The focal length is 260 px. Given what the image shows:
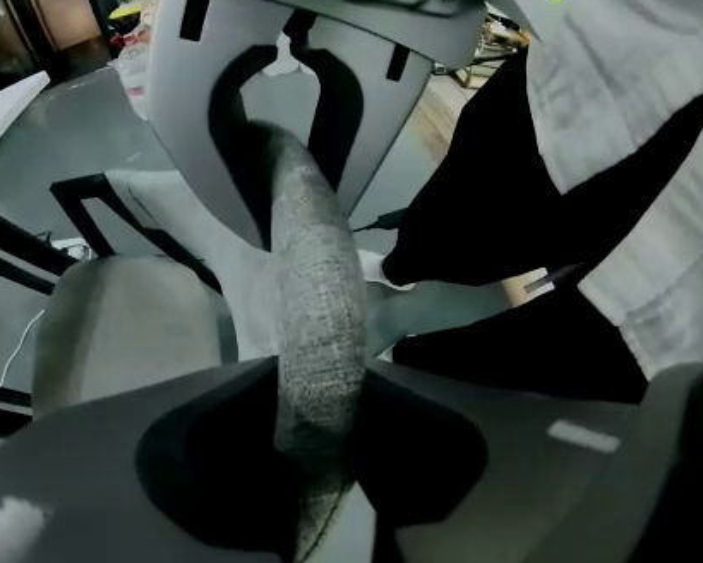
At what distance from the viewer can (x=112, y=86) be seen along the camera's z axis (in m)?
1.070

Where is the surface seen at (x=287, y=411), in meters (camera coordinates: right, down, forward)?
(-0.020, 0.045, 0.085)

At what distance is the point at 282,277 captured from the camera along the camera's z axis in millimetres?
91

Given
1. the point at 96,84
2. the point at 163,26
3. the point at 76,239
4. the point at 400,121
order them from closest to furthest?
the point at 163,26 → the point at 400,121 → the point at 76,239 → the point at 96,84

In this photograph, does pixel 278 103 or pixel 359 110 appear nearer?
pixel 359 110

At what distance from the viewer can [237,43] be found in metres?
0.047

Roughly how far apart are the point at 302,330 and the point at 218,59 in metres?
0.085

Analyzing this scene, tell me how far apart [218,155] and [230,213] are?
0.025m

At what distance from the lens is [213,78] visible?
0.051 meters

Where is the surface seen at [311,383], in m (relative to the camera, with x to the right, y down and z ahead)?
(-0.012, 0.033, 0.083)

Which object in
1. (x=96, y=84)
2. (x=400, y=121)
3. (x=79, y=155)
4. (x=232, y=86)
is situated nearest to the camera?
(x=232, y=86)

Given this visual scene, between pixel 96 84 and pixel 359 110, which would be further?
pixel 96 84

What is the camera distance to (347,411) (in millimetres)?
87

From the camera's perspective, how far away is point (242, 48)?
1.91 inches

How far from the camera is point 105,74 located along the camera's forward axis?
109.6cm

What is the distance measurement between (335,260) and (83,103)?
2.464m

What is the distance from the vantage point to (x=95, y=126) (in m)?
0.949

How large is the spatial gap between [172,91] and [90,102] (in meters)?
2.375

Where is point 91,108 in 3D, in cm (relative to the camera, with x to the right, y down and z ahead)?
(-178.3, -112.9, 98.0)

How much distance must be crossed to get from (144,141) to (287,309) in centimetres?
158.3

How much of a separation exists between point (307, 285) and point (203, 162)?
54mm

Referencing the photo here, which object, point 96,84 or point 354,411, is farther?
point 96,84

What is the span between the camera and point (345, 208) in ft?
0.361
